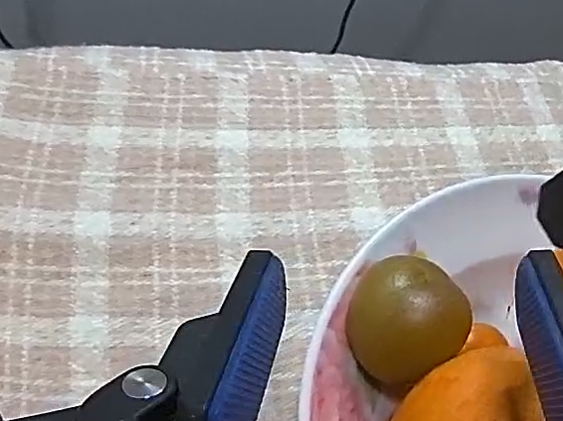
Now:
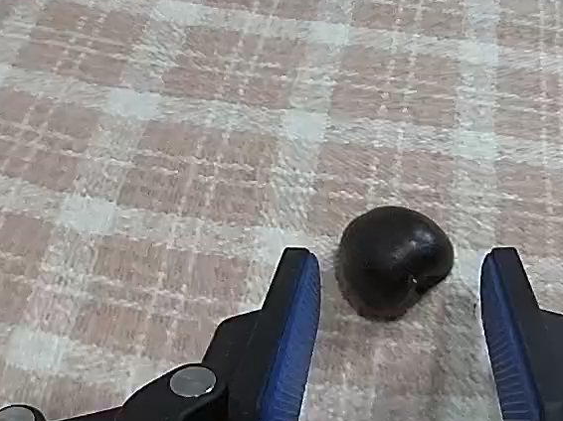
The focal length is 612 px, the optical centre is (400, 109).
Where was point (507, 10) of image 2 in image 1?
out of view
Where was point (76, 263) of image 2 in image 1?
out of view
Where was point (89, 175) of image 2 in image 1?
out of view
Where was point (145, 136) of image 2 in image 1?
out of view
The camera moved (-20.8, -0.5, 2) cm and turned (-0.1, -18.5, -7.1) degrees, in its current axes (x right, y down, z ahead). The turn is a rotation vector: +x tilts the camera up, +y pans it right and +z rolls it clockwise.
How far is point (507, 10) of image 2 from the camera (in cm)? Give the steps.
In image 1: out of view, so can't triangulate
Depth: about 21.1 cm
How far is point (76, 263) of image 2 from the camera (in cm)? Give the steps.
In image 1: out of view, so can't triangulate
Depth: about 13.0 cm
